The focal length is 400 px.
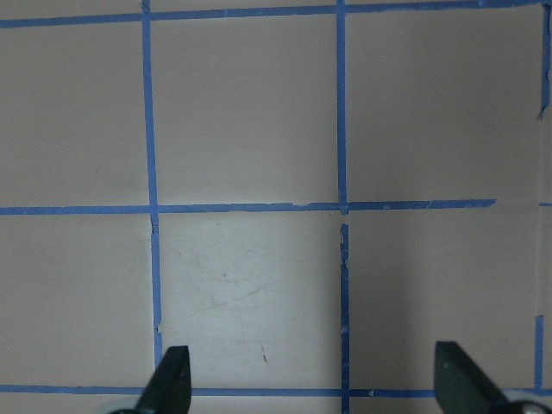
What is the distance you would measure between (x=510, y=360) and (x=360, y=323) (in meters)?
0.192

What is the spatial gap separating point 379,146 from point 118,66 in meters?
0.341

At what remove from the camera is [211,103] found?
49.9 centimetres

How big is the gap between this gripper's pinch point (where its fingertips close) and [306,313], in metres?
0.358

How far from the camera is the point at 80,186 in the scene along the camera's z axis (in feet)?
1.680

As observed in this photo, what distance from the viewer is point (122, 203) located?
51.1cm

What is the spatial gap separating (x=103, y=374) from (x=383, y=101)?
503 mm

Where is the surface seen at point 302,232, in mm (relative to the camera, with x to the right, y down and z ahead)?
(30, 30, 504)

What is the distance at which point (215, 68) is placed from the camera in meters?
0.496

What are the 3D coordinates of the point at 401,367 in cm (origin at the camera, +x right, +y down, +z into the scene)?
(15.6, 20.2, 50.8)

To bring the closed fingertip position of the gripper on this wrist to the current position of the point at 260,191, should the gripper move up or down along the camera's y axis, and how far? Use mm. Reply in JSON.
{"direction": "up", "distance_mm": 79}

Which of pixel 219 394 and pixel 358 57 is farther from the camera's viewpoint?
pixel 219 394

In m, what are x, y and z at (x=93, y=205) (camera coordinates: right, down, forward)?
(-0.237, -0.004, 0.513)

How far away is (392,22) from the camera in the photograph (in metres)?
0.484

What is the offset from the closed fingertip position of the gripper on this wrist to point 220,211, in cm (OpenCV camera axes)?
(-8.6, -5.4, 34.6)

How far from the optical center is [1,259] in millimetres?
522

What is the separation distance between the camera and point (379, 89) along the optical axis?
1.605 feet

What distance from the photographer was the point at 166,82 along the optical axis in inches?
19.67

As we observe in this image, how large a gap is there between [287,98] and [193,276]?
25.4cm

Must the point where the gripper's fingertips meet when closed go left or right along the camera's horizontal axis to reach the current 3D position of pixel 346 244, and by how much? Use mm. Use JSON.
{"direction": "right", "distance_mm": 73}

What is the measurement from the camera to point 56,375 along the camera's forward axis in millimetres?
529

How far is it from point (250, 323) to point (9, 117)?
0.406m

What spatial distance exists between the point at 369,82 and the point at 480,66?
0.134m
